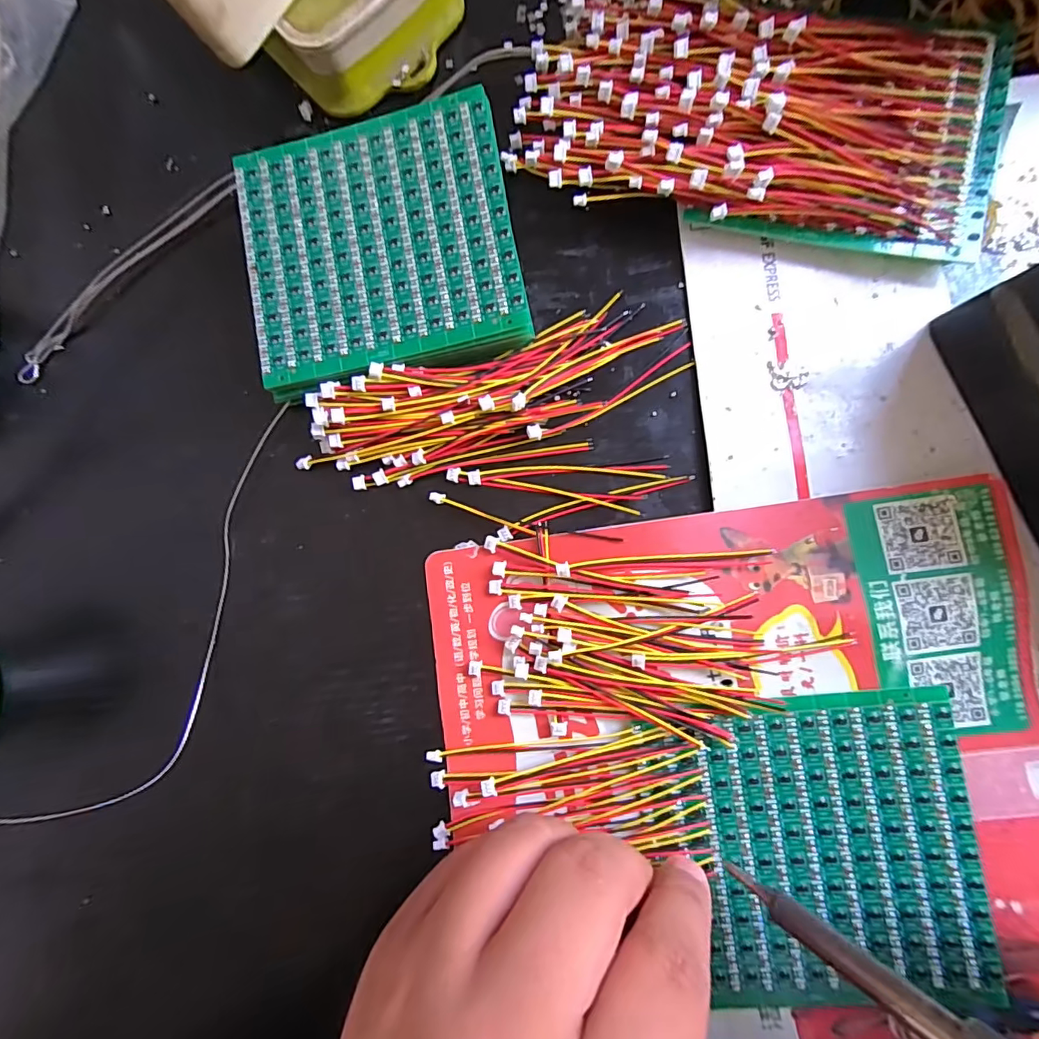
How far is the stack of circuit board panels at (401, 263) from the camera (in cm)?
19.1
